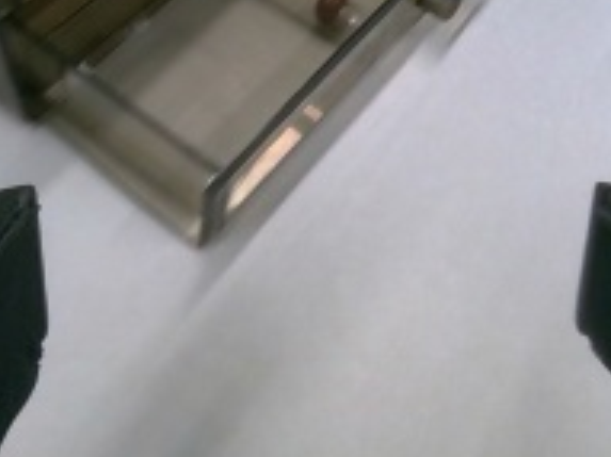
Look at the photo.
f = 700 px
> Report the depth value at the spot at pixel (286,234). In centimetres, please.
18.0 centimetres
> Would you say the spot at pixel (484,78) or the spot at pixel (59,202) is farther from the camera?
The spot at pixel (484,78)
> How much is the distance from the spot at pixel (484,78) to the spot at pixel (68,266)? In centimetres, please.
13.4 centimetres
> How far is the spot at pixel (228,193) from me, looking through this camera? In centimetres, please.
16.2 centimetres
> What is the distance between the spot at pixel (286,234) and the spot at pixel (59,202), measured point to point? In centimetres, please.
5.9 centimetres
